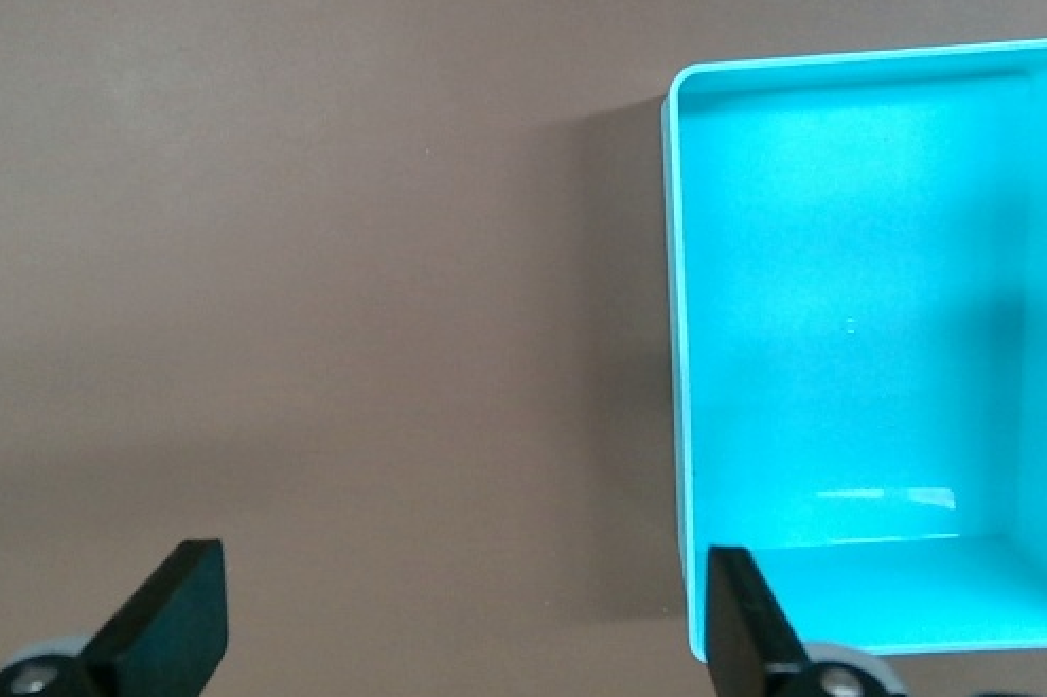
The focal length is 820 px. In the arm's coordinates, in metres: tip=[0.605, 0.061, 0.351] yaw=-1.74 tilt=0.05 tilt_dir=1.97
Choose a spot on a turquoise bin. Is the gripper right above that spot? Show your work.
Turquoise bin: pixel (918, 236)
Going straight down, the gripper lands at: (528, 280)
Offset right in the picture: about 0.239 m
Offset up in the picture: about 0.028 m
Picture right, in the arm's axes = (cos(yaw), sin(yaw)) = (cos(-1.74), sin(-1.74)) = (-0.168, -0.986)
Picture up, in the arm's axes = (-sin(yaw), cos(yaw)) = (0.986, -0.168)
Move = offset right * picture right + offset up * picture up = 0.239 * (-0.168, -0.986) + 0.028 * (0.986, -0.168) = (-0.013, -0.240) m
Target = tip + move = (0.605, 0.061) + (-0.013, -0.240) = (0.592, -0.179) m
Length of the move = sqrt((-0.013)^2 + (-0.240)^2) = 0.240 m
Lined up (within 0.02 m)? 0.240 >= 0.02, so no
